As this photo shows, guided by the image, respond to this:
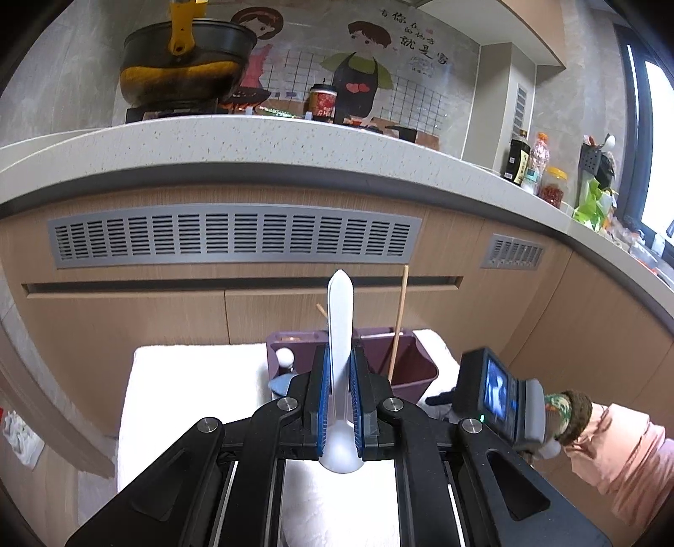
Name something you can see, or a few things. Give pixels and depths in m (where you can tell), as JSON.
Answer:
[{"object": "wooden chopstick", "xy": [398, 320], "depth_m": 0.319}, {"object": "purple utensil holder", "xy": [411, 370], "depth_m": 0.315}, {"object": "stone countertop", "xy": [253, 139], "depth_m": 0.233}, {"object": "grey vent", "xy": [236, 235], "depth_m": 0.308}, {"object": "white plastic spoon", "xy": [340, 320], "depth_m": 0.116}, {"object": "pink sleeve", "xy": [624, 455]}]

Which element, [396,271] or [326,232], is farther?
[396,271]

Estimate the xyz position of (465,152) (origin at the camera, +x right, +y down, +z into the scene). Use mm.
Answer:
(551, -573, 916)

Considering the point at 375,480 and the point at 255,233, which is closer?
the point at 375,480

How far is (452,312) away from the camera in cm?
53.2

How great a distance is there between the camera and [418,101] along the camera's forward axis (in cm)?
76.5

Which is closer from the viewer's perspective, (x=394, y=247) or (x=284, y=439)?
(x=284, y=439)

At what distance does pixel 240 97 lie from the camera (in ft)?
2.007

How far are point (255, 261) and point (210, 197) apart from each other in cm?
10.5

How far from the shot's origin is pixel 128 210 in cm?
23.8

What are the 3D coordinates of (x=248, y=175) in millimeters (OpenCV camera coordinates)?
(-106, -130, 275)

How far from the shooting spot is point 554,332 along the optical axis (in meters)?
0.577

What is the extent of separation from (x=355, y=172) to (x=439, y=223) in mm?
184

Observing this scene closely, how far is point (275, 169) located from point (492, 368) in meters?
0.324

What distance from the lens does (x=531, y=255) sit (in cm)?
53.7

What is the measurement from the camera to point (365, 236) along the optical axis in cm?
36.7

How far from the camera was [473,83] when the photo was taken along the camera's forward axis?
752mm

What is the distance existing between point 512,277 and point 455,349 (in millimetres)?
246
